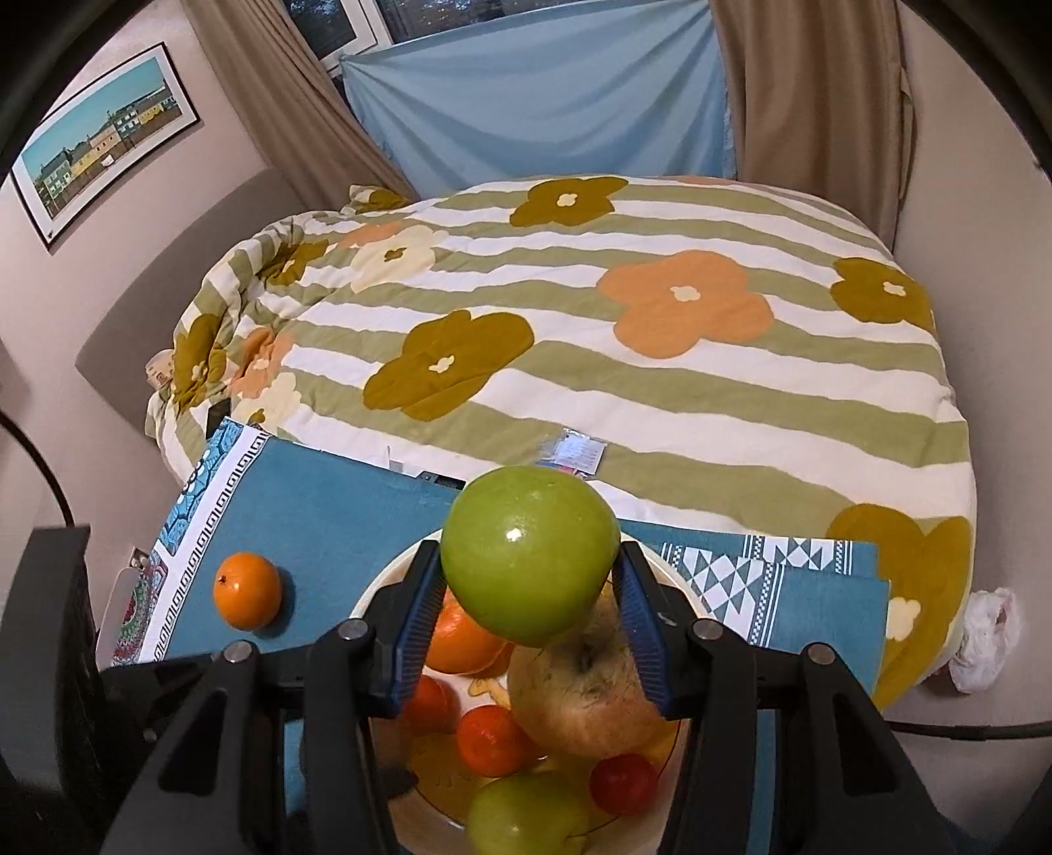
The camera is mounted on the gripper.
**Question:** If you cropped inward from the left edge of this photo, which would be cut off first, the green apple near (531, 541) or the orange near (246, 589)?
A. the orange
B. the green apple
**Answer:** A

**Question:** Does the green apple fail to be farther from the camera than the orange near (246, 589)?
A. yes
B. no
**Answer:** A

**Question:** Seen from the camera, is the motion left or right when the hand shifts sideways from where the green apple is to where the orange near (246, 589) is?
A. left
B. right
**Answer:** A

**Question:** Someone ordered these by distance from the lens, farthest first: the orange near (246, 589), then the green apple. Is that correct or wrong?
A. wrong
B. correct
**Answer:** B

